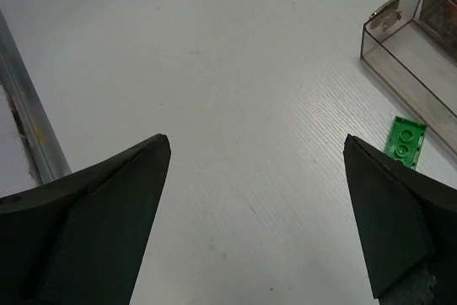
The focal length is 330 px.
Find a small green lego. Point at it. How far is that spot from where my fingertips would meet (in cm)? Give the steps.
Where the fingertips would meet: at (256, 144), depth: about 14.9 cm
Small green lego: at (405, 138), depth: about 32.9 cm
Forward = object depth - fingertip depth = 32.9 - 14.9 = 18.0 cm
Right of the fingertips: about 14.2 cm
Down from the fingertips: about 1.4 cm
Total distance = sqrt(forward^2 + right^2 + down^2) = sqrt(18.0^2 + 14.2^2 + 1.4^2) = 23.0 cm
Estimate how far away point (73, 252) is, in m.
0.078
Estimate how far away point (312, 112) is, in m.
0.364
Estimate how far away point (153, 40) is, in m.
0.440
